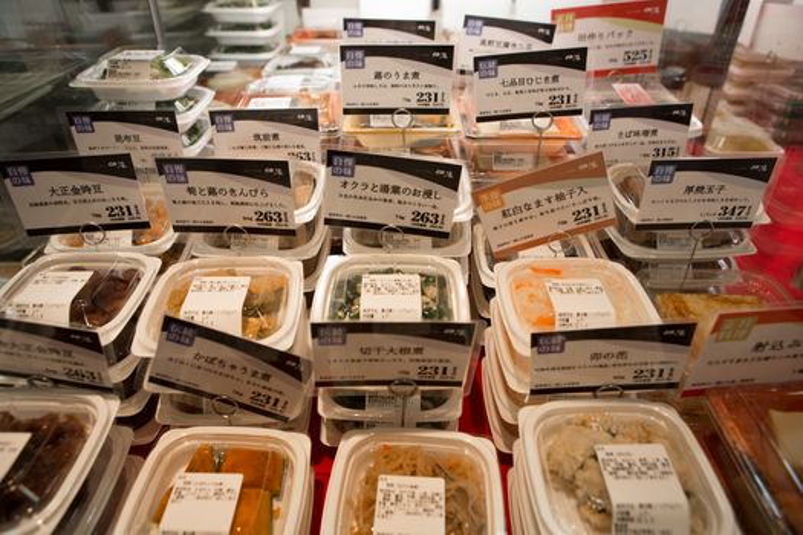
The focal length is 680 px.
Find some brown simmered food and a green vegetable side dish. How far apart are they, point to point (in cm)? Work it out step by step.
Brown simmered food: pixel (253, 303), depth ≈ 53.1 cm
Green vegetable side dish: pixel (427, 297), depth ≈ 53.8 cm
Difference across the image ≈ 13.6 cm
Depth difference = 53.8 − 53.1 = 0.7 cm
Distance = √(difference across the image² + depth difference²) = √(13.6² + 0.7²) = 13.6 cm
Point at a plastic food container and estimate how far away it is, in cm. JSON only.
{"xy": [257, 303], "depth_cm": 53.2}
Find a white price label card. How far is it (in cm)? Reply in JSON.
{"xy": [392, 352], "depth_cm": 46.4}
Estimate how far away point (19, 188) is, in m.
0.57
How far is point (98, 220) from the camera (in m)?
0.59
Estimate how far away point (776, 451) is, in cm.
45.5
